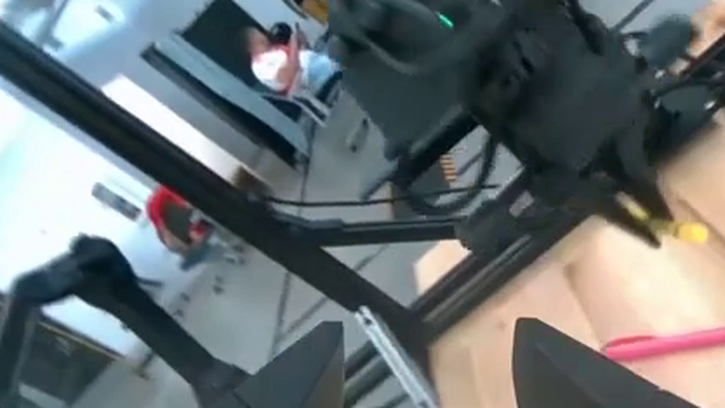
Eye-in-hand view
<question>The spot at pixel x=362, y=144 and the spot at pixel x=675, y=59: distance? Measure in centimetres. Roughly is fine. Number only.</question>
<answer>397</answer>
<question>Estimate the distance from the camera to the spot at pixel x=675, y=59. Measure in centimetres. Roughly is fine. Number only.</question>
<answer>33</answer>
<question>how far away is the spot at pixel x=247, y=110 from the camera in this shot
Measure in centimetres. Roughly is fine. Number only.</question>
<answer>532</answer>
<question>In this photo, does the spot at pixel x=362, y=144 lie less than 800 cm from the point the shot was taken from?</question>
<answer>yep</answer>
<question>I want to know how far the spot at pixel x=228, y=337 is from the spot at pixel x=445, y=269. Measure in centimetres. Roughly is fine. Number only.</question>
<answer>370</answer>
<question>What distance is the spot at pixel x=445, y=269 from the camera at? Measure in centimetres. Roughly is fine. Number only.</question>
<answer>79</answer>
<question>How far from the camera would you say the spot at pixel x=126, y=356 is? Measure in centimetres. Roughly is fine. Number only.</question>
<answer>540</answer>
<question>From this vantage point, how far off is the spot at pixel x=89, y=59? Measure in centimetres. Roughly is fine. Number only.</question>
<answer>508</answer>
